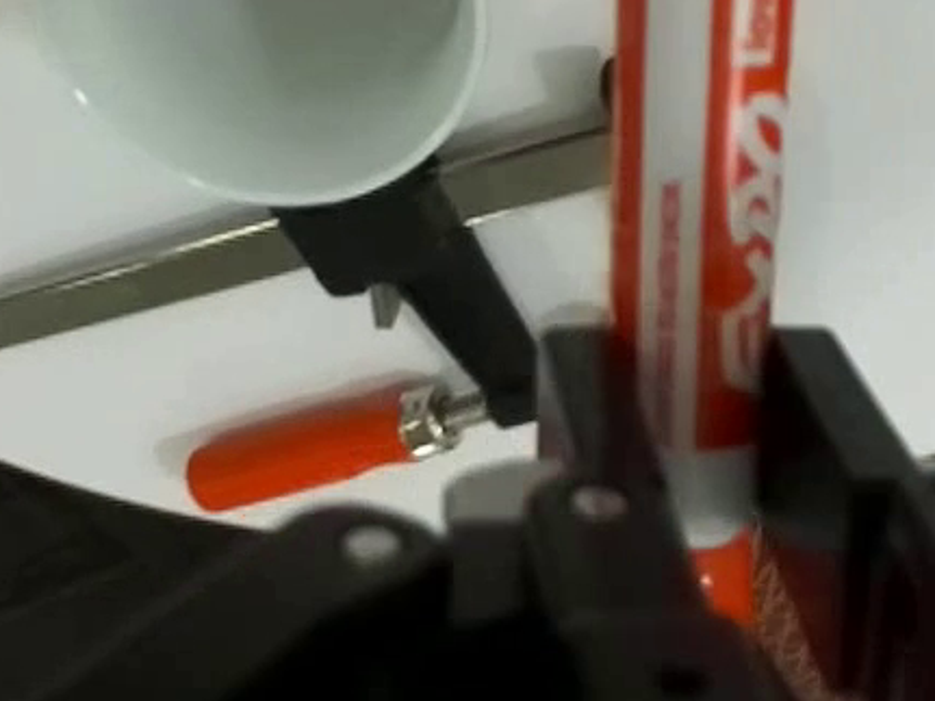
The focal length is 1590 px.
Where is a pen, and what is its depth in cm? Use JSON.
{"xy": [708, 11], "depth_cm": 15.1}
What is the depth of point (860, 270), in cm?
43.5
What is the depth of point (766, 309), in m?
0.162
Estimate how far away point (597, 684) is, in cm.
9.7
